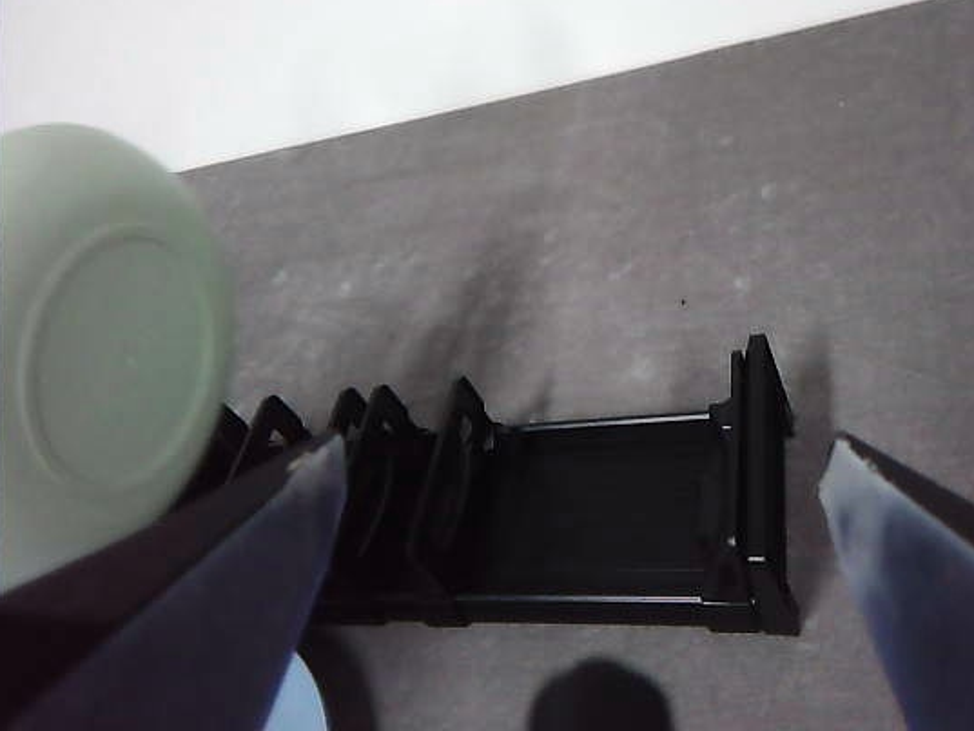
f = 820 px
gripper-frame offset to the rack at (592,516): Right by 0.00 metres / down by 0.21 metres / forward by 0.26 metres
